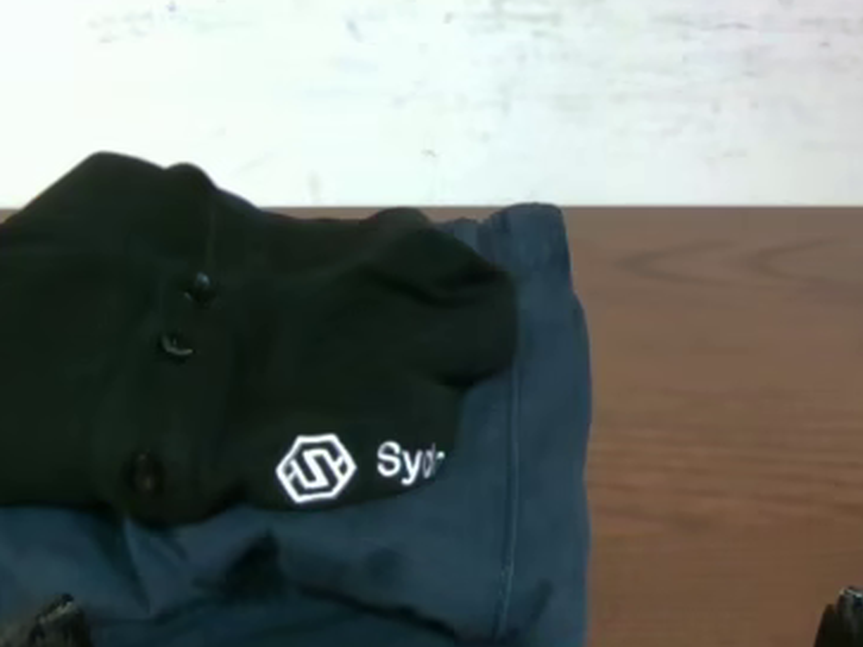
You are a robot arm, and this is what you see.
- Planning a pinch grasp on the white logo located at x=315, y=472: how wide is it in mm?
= 22
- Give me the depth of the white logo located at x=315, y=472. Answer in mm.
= 239
